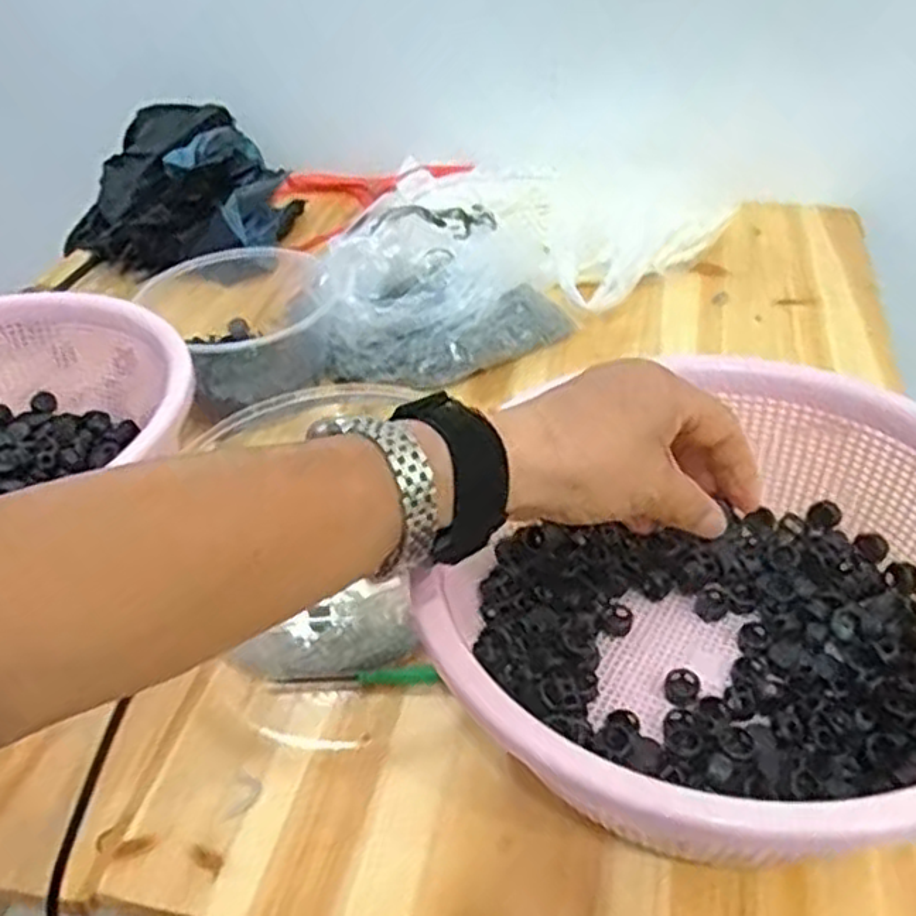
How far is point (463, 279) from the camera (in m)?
0.705
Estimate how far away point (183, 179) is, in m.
0.843
